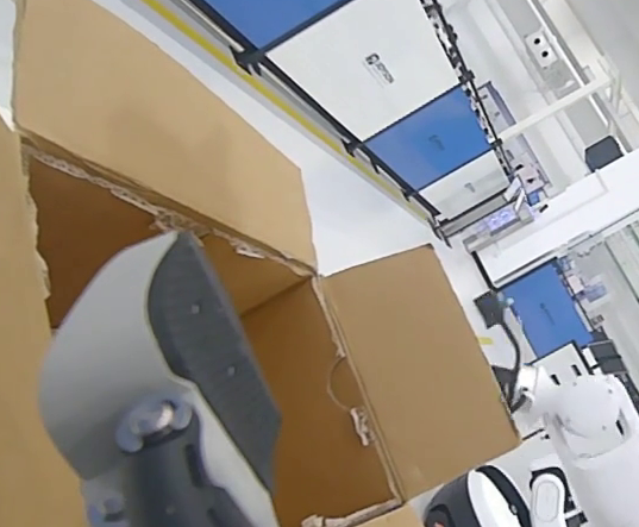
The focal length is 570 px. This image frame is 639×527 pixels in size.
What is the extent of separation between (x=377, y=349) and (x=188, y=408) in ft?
1.55

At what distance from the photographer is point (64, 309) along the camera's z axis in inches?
19.72

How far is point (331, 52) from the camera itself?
133.88 inches

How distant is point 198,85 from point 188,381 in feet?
1.46

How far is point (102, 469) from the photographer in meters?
0.09

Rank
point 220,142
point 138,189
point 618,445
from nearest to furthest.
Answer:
point 138,189 < point 220,142 < point 618,445

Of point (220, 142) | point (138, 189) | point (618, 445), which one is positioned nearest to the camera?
point (138, 189)

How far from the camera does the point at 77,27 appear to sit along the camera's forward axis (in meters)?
0.40

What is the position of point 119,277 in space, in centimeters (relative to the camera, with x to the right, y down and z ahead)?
(-3.1, 0.2, 10.3)

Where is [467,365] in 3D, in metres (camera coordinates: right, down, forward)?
(0.140, 0.100, 0.539)

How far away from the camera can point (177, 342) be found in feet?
0.32

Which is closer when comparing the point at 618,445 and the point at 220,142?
the point at 220,142

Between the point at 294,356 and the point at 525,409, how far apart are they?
1.022 ft

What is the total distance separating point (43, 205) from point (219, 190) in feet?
0.42

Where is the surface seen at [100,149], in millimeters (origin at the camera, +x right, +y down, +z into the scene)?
(-126, -68, 376)

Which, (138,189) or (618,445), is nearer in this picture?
(138,189)

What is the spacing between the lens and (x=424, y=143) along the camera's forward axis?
4568 mm

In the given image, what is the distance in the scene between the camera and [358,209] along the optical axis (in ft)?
12.86

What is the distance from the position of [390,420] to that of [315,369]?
0.09 meters

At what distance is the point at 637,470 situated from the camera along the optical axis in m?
0.58

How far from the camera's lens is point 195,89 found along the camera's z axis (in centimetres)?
49.4

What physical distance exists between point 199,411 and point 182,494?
12mm
